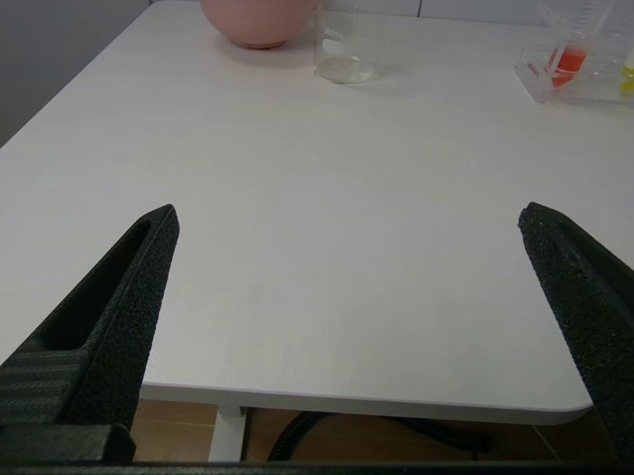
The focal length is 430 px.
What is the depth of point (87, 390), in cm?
7.1
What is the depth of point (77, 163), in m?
0.34
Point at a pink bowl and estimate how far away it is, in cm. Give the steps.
Location: (258, 19)
Opposite edges: (209, 21), (306, 21)
Apparent size = 306 - 209 = 97 px
Physical size ~ 11.3 cm
Distance = focal length * physical size / apparent size = 430 * 11.3 / 97 = 50.1 cm
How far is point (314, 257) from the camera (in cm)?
28.3
